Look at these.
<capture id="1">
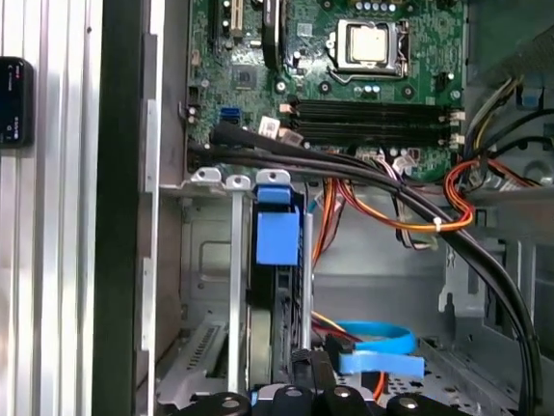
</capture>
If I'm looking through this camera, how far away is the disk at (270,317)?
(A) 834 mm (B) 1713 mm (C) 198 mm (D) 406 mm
(C)
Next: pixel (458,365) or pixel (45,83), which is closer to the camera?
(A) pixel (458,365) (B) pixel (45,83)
(A)
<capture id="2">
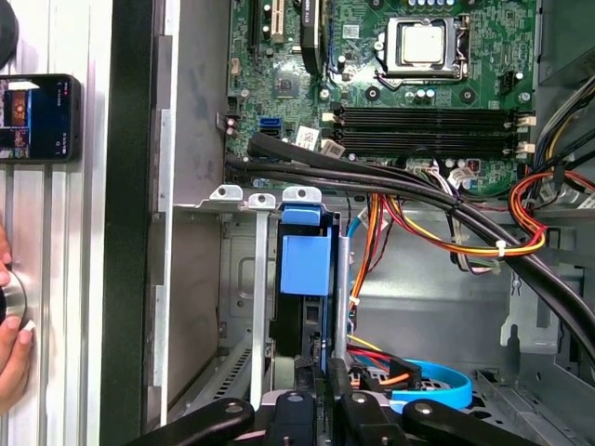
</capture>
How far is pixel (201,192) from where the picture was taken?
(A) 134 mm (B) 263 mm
(B)
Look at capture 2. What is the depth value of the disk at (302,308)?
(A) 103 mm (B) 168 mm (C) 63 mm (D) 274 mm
(B)
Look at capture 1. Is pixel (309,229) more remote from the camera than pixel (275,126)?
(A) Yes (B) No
(B)
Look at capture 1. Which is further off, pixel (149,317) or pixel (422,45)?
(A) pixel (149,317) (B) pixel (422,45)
(B)
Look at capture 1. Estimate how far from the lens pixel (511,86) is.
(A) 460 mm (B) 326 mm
(B)
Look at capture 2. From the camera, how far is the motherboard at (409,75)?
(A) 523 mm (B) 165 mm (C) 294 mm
(C)
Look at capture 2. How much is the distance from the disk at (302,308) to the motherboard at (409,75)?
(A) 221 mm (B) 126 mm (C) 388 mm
(A)
